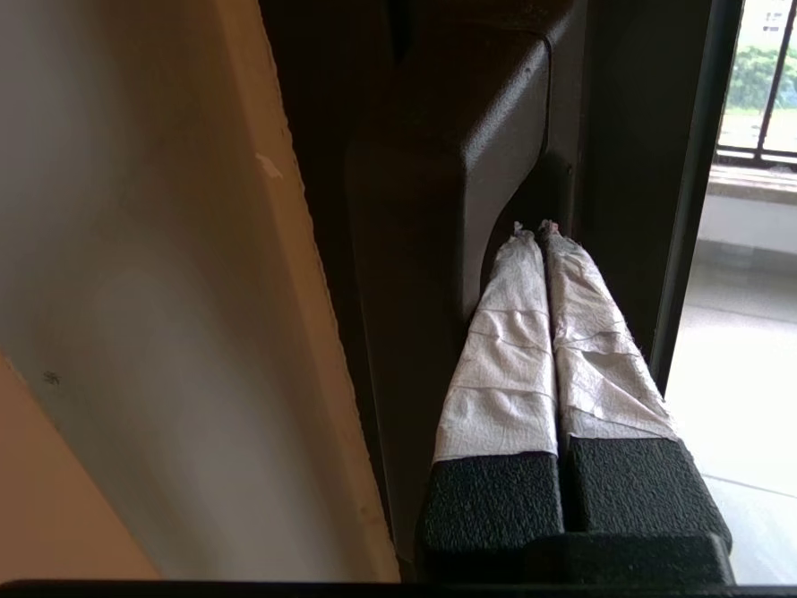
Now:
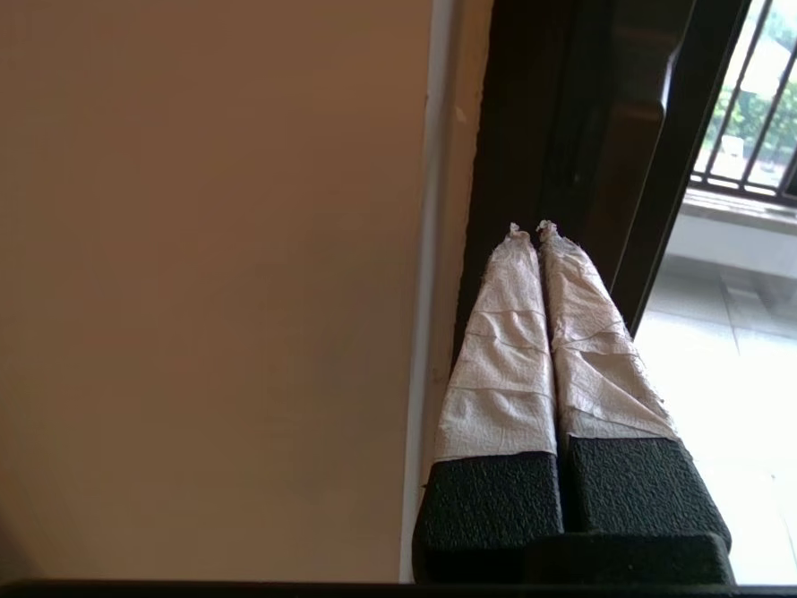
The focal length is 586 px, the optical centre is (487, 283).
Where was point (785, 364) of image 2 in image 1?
out of view
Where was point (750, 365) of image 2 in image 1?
out of view
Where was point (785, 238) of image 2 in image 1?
out of view
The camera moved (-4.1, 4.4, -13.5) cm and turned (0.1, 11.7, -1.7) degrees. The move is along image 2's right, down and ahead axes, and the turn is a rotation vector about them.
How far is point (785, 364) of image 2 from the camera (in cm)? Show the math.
Same point in image 1: out of view, so can't triangulate
Depth ~ 170.2 cm
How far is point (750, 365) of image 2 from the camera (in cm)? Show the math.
Same point in image 1: out of view, so can't triangulate
Depth ~ 168.1 cm
